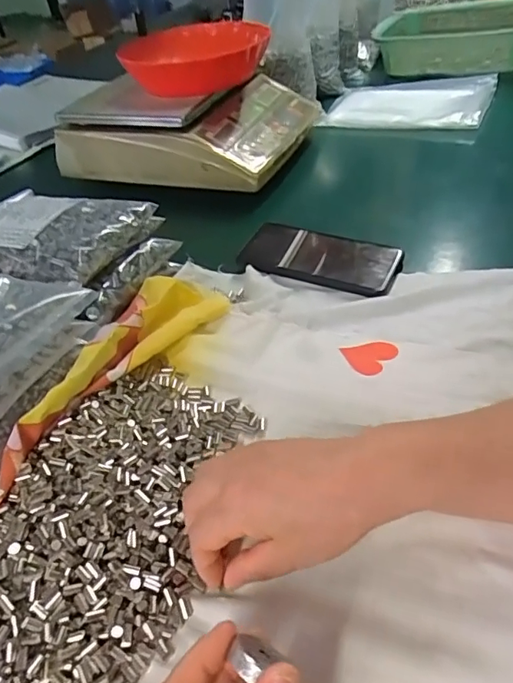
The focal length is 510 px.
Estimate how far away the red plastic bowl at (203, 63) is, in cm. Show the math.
Edges: (116, 58), (269, 38)
Actual size ≈ 21.2 cm
Size in the image = √((269 − 116)² + (58 − 38)²) = 154 px
Depth = focal length × actual size ÷ size in the image = 510 × 21.2 ÷ 154 = 70.2 cm
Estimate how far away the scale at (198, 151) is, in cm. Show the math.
Edges: (60, 175), (319, 108)
Actual size ≈ 39.7 cm
Size in the image = √((319 − 60)² + (175 − 108)²) = 268 px
Depth = focal length × actual size ÷ size in the image = 510 × 39.7 ÷ 268 = 75.5 cm
